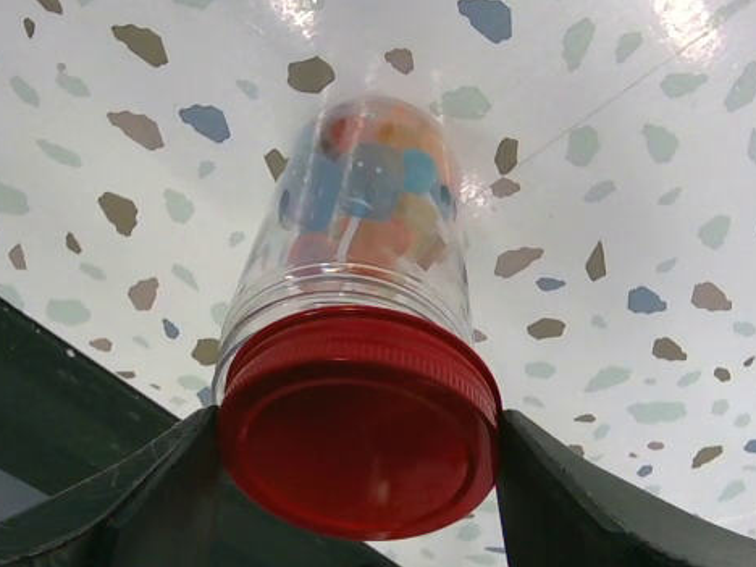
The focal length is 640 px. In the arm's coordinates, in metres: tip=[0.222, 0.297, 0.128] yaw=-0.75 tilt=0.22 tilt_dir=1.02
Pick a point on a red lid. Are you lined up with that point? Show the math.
Red lid: pixel (361, 411)
Where the gripper would land: (358, 420)
Error right in the image ≈ 0.000 m
Error up in the image ≈ 0.008 m
Image right, in the arm's axes = (cos(yaw), sin(yaw)) = (cos(-0.75), sin(-0.75)) = (0.732, -0.682)
Image up, in the arm's axes = (-sin(yaw), cos(yaw)) = (0.682, 0.732)
Move = error right × image right + error up × image up = 0.000 × (0.732, -0.682) + 0.008 × (0.682, 0.732) = (0.005, 0.006) m
Goal = tip + move = (0.222, 0.297) + (0.005, 0.006) = (0.227, 0.303) m
Length of the move = √(0.005² + 0.006²) = 0.008 m
Lined up (within 0.02 m)? 0.008 < 0.02, so yes
